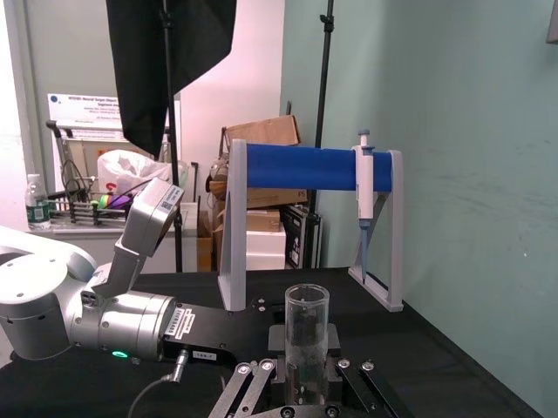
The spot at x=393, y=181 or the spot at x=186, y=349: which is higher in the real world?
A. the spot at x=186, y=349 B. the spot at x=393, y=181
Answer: B
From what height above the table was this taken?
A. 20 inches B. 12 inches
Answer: B
